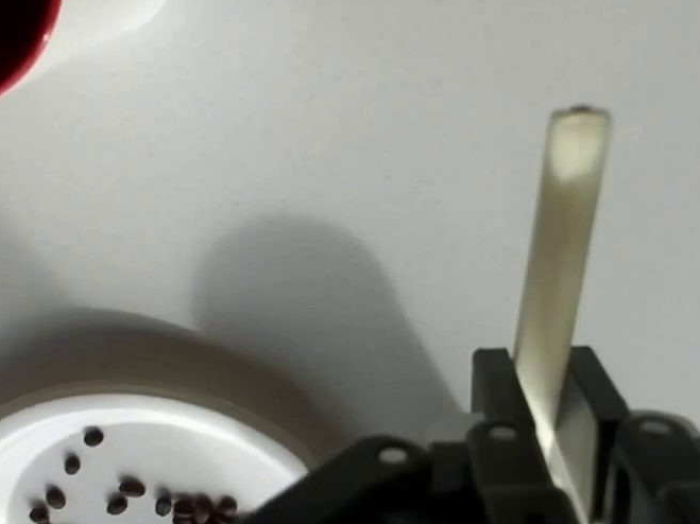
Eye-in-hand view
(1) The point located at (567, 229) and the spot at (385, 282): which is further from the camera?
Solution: I think the spot at (385, 282).
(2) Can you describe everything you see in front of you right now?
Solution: My dark gripper is holding a pale, slightly translucent stick-like object over a plain, light surface. At the lower left is part of a round white dish with small dark beans in it, and the edge of something red shows in the top left corner. Soft shadows fall across the surface.
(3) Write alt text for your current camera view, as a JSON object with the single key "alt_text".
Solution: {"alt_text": "A robot gripper holds a pale strip-like object above a light surface, beside a white dish of small dark beans."}
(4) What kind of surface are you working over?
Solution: A plain, whitish-grey surface
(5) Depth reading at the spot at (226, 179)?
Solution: 12.4 in or so.
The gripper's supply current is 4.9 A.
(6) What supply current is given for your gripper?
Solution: 4.9 A
